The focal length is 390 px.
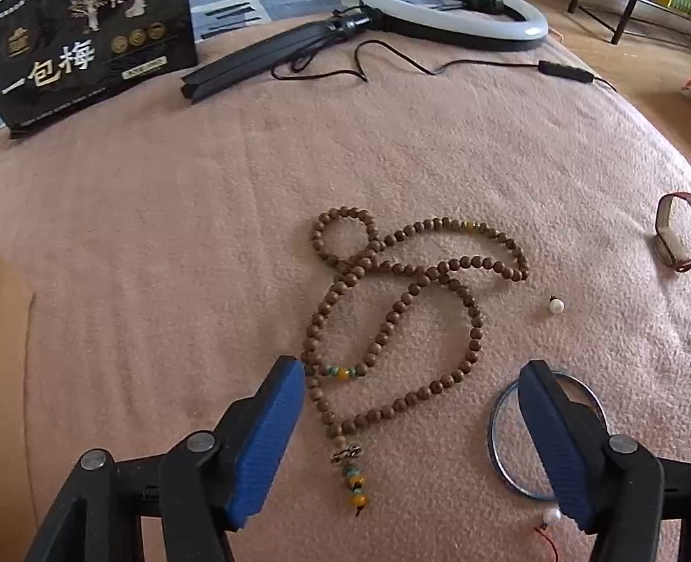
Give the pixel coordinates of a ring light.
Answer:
(451, 10)

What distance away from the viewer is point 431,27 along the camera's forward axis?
0.348 m

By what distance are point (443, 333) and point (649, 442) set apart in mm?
140

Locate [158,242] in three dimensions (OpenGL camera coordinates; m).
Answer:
(-0.119, 0.022, -0.228)

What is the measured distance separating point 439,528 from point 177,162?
282 millimetres

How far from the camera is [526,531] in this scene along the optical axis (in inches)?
5.64

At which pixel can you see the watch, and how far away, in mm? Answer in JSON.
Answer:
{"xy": [688, 231], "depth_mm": 232}

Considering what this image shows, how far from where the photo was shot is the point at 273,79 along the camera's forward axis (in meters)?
0.319

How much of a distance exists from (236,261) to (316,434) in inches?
4.16

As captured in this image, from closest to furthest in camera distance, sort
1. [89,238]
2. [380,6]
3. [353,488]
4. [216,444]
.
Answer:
1. [216,444]
2. [353,488]
3. [89,238]
4. [380,6]

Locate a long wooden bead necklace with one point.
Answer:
(400,321)

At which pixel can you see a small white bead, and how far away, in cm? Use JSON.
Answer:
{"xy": [554, 305], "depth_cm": 19.8}

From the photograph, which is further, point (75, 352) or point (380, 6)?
point (380, 6)

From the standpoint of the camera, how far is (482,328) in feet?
0.650

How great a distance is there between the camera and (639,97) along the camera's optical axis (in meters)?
0.935

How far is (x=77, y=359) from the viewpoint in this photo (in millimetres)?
188

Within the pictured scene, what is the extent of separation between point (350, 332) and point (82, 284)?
0.176 m

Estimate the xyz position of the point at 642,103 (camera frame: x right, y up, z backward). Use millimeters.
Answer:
(958, 590, -919)

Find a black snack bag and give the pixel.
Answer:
(87, 32)

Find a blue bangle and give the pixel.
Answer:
[508, 447]

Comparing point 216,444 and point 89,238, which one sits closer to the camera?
point 216,444

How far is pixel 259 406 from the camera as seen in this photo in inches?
3.73

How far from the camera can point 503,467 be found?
15.9 cm
